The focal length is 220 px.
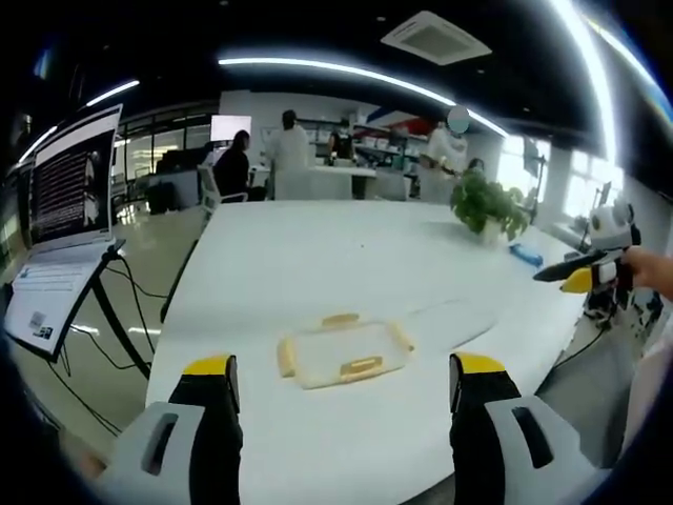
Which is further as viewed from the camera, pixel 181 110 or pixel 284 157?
pixel 181 110

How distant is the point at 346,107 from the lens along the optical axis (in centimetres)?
470.1

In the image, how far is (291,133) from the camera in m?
2.14

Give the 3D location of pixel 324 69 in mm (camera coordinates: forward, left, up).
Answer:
(3445, 386, 3755)

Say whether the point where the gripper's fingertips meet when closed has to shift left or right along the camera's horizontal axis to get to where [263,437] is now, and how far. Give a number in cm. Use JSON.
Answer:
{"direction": "left", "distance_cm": 8.8}

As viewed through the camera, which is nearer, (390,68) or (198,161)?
(390,68)

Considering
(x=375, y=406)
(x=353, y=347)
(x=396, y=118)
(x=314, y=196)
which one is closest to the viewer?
(x=375, y=406)

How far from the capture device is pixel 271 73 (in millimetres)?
3361

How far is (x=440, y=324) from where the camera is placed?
0.38 meters

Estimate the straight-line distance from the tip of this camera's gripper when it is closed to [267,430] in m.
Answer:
0.18

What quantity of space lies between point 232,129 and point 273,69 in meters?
2.35

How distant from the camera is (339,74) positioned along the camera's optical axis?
11.857 ft

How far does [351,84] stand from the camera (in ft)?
13.19

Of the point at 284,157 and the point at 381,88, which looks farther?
the point at 381,88

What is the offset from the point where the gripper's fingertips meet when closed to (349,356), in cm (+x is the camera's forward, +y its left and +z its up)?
(18.3, -1.2, -10.3)

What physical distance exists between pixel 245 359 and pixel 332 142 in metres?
4.50

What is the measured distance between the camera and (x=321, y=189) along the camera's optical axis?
4.066 feet

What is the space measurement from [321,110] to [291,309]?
17.766ft

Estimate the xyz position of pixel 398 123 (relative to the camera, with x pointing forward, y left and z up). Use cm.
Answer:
(508.4, -145.1, 341.3)

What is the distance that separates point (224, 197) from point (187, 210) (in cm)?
249.2

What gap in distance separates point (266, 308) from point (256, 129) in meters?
4.97

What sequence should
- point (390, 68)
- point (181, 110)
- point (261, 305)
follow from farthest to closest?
point (181, 110) → point (390, 68) → point (261, 305)

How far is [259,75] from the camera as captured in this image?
3342 millimetres

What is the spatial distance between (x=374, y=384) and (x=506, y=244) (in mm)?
999

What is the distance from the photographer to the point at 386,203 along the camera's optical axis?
1.30m

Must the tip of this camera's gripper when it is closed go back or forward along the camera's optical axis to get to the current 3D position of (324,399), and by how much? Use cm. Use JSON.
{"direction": "forward", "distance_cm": 11.4}

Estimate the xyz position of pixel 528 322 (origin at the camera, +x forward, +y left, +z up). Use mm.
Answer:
(378, -444, -167)
